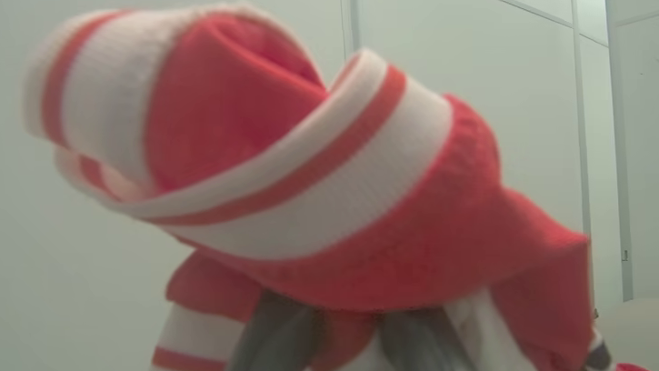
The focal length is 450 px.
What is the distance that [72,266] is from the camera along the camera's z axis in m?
0.555

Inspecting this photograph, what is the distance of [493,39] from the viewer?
106.4 centimetres

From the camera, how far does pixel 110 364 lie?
0.583m

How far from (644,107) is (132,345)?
132.0 centimetres

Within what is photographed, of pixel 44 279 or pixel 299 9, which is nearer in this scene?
pixel 44 279

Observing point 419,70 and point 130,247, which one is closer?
point 130,247

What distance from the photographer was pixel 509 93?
3.643 feet

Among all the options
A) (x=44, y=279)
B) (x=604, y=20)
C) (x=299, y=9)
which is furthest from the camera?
(x=604, y=20)

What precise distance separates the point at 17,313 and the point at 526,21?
1240 millimetres

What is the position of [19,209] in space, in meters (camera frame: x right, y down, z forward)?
(-0.354, 0.028, 0.520)

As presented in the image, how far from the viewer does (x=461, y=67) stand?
3.252 ft

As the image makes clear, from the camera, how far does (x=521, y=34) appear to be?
3.742 ft

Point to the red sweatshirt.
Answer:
[354, 218]

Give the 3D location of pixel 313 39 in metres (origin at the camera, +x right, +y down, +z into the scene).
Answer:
(-0.028, -0.254, 0.770)

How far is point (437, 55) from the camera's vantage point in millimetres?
939

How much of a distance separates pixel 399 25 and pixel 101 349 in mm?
736

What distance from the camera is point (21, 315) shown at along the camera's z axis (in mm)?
522

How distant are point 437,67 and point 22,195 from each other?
765 mm
